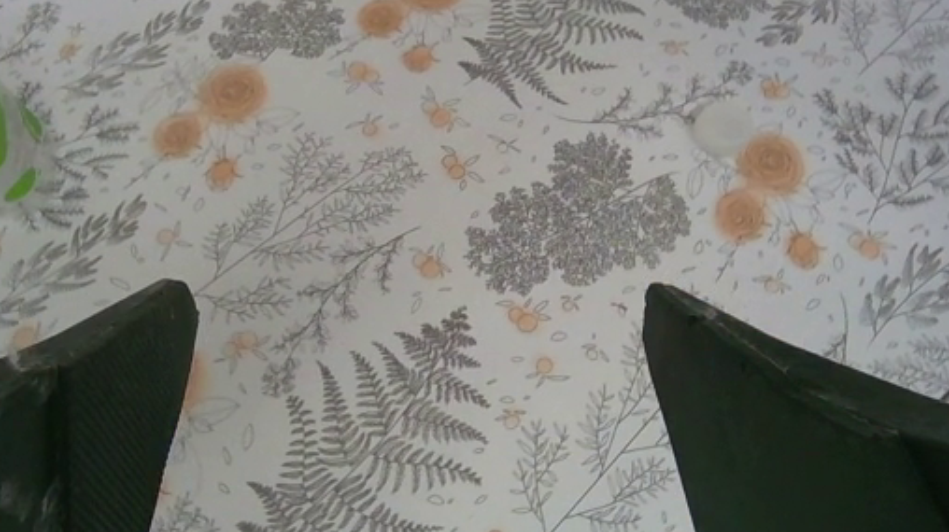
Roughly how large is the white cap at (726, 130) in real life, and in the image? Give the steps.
Physical size ≈ 3.4 cm
Edge pixels: (705, 104), (740, 148)
Size in the image = √((740 − 705)² + (148 − 104)²) = 56 px
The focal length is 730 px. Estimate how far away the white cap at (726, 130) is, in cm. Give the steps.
Depth = focal length × physical size / size in the image = 730 × 3.4 / 56 = 44.3 cm
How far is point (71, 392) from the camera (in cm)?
9.8
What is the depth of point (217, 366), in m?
0.383
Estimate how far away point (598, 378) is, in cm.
38.3
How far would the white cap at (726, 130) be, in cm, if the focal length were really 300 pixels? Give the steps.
Depth = focal length × physical size / size in the image = 300 × 3.4 / 56 = 18.2 cm
